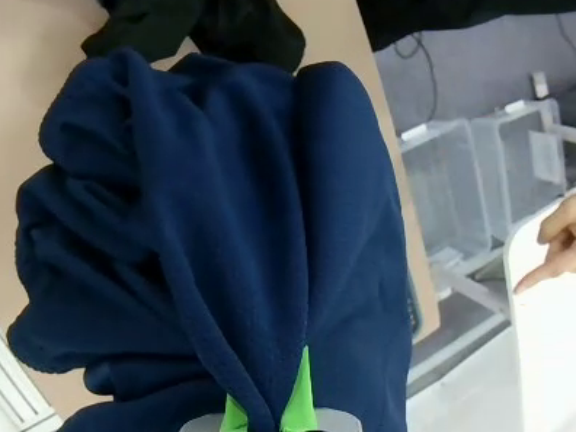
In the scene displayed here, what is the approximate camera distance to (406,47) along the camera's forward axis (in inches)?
69.38

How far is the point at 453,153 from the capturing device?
1832 millimetres

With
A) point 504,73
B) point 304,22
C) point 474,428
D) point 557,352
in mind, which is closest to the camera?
point 304,22

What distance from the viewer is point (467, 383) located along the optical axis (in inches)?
78.27

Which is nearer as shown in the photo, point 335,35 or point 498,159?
point 335,35

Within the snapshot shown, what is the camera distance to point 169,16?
0.50 m

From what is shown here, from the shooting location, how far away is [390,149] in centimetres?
75.9

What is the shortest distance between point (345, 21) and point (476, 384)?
172.3 cm

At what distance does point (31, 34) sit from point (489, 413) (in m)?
1.89

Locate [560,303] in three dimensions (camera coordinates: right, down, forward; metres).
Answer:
(0.573, 0.172, 1.003)

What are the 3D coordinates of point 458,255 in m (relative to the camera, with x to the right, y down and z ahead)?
(0.639, 0.139, 1.913)

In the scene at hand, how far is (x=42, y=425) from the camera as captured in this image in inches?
30.43

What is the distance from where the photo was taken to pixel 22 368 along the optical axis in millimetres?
742

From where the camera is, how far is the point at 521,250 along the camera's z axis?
91.7 cm

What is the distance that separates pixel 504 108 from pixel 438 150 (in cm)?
40.7

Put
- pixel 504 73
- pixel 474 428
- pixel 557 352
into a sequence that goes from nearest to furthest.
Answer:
pixel 557 352 < pixel 474 428 < pixel 504 73

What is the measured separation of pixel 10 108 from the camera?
0.54m

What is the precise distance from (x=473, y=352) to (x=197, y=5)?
2.02m

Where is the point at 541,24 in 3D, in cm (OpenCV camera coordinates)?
(107.3, -84.1, 199.5)

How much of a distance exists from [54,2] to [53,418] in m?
0.64

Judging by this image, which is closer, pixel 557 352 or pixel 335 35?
pixel 335 35

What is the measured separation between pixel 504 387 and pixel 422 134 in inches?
40.83
